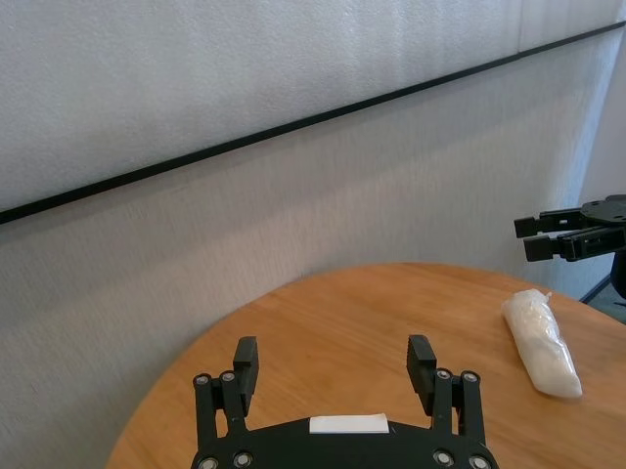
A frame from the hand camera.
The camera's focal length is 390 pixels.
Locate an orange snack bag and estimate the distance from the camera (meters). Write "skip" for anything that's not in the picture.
skip
